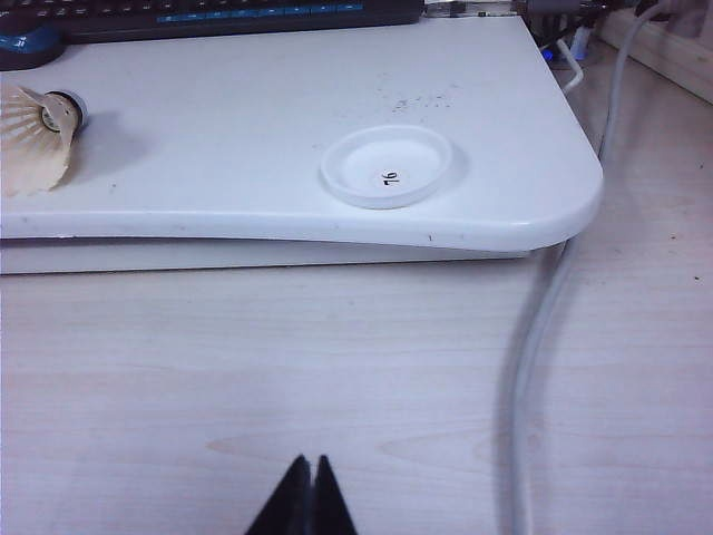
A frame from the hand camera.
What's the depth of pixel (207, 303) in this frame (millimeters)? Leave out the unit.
284

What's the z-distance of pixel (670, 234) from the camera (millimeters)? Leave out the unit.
299

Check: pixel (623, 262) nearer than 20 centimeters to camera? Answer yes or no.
No

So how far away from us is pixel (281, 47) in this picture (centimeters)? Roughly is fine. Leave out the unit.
41

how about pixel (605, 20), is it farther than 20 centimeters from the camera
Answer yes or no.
Yes

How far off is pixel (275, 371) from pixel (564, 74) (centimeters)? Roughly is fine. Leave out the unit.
35

